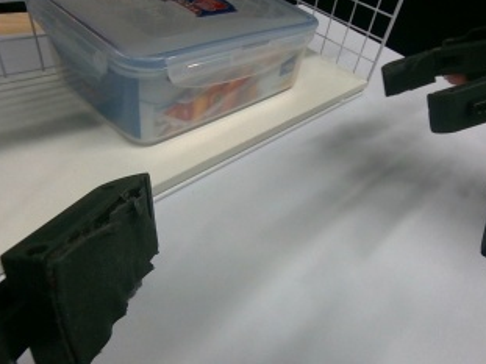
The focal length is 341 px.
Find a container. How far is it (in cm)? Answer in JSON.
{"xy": [168, 59], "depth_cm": 20.0}
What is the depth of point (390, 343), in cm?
18.9
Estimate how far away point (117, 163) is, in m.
0.219
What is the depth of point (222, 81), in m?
0.248
